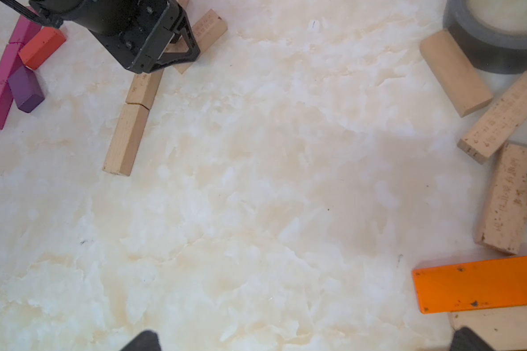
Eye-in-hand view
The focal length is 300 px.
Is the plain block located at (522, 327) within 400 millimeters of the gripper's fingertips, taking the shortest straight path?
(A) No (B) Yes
(B) Yes
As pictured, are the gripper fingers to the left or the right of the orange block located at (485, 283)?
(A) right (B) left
(B) left
